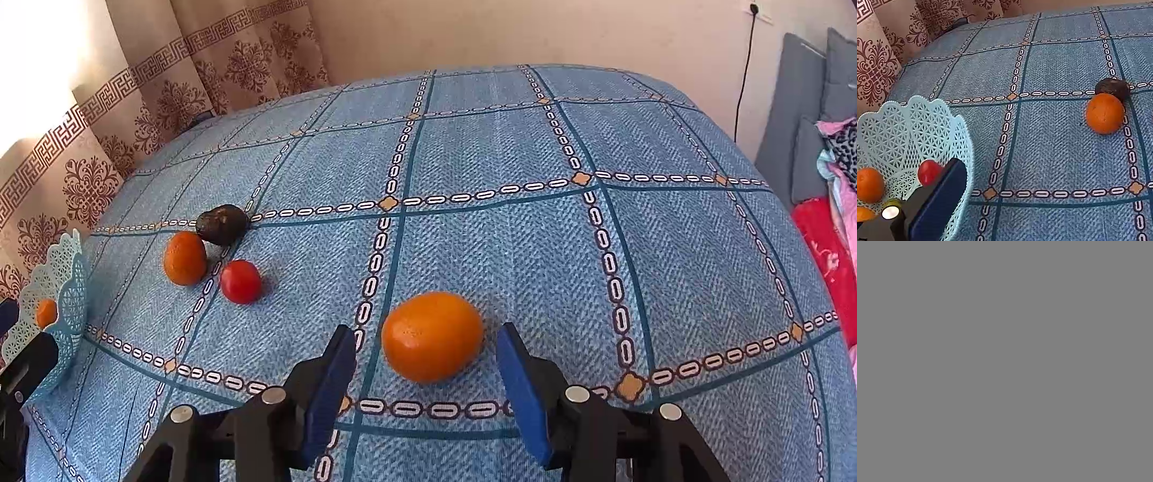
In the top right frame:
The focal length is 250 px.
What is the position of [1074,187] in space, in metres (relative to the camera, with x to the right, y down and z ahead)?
(0.057, 0.057, 0.197)

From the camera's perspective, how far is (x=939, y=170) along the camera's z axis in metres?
0.23

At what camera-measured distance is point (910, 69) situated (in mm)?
437

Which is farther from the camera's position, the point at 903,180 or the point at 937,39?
the point at 937,39

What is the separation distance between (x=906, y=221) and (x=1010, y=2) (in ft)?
3.59

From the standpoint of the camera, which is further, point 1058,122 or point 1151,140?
point 1058,122

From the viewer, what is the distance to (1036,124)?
257 mm

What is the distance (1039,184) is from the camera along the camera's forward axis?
0.679ft

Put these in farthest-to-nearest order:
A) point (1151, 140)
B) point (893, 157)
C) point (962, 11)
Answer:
point (962, 11)
point (893, 157)
point (1151, 140)

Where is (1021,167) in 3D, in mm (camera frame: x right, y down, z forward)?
(14, 43, 226)

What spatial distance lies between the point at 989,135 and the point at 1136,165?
153 mm

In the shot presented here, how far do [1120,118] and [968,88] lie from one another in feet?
0.67

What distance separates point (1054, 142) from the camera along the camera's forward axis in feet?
0.77

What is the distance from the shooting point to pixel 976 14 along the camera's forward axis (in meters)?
0.74

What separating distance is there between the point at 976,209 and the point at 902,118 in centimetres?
13.6

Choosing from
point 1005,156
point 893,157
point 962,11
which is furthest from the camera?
point 962,11

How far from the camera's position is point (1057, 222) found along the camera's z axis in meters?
0.18

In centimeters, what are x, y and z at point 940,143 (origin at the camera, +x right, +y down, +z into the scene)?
(-6.7, 2.4, 25.0)

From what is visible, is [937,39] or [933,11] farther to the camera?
[933,11]

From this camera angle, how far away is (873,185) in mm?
228

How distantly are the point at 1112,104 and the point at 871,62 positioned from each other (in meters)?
0.40

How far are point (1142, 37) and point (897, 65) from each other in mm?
448

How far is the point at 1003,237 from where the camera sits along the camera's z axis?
183 millimetres
